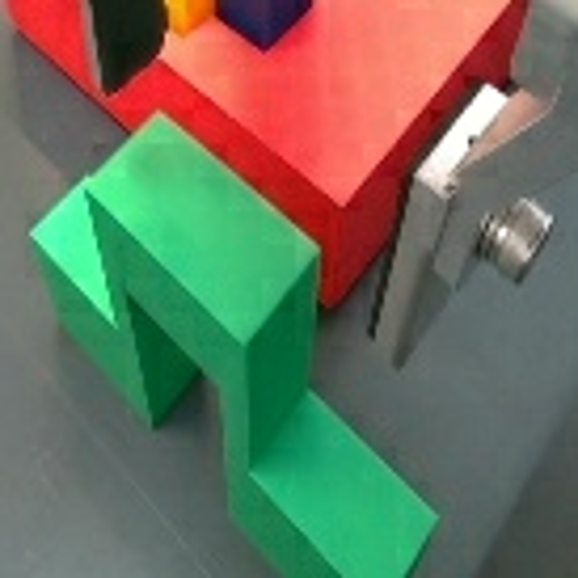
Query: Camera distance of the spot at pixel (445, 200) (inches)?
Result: 4.6 in
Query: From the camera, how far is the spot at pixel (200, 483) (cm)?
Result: 24.9 cm
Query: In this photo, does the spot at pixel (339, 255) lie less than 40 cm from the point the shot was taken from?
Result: yes
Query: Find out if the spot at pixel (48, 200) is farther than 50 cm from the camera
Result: no
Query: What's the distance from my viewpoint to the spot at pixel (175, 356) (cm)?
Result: 24.6 cm
